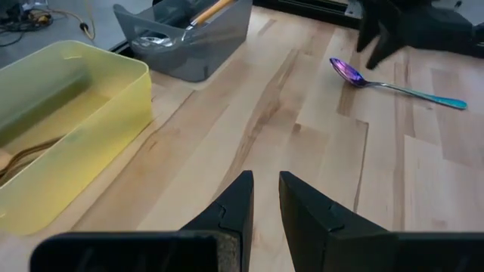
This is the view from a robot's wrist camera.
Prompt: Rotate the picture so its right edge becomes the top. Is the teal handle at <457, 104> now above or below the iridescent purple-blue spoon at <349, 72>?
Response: above

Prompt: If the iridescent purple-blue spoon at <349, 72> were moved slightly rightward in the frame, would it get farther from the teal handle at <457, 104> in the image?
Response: no

